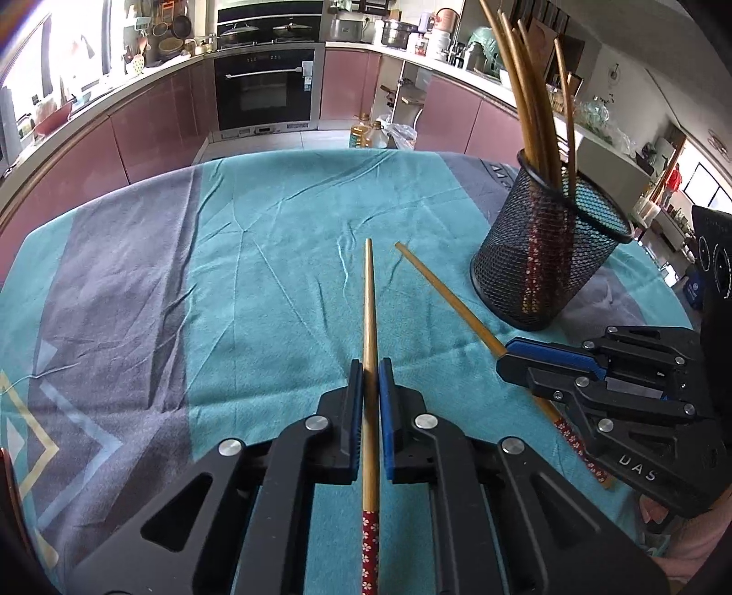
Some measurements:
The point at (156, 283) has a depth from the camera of 15.3 cm.
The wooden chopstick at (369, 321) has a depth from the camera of 13.9 cm.
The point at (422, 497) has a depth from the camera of 10.8 cm.
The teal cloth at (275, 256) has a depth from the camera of 18.3 cm.
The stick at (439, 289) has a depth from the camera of 18.6 cm.
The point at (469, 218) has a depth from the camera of 24.0 cm.
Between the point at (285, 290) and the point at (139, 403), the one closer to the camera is the point at (139, 403).
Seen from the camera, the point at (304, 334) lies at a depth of 15.3 cm.
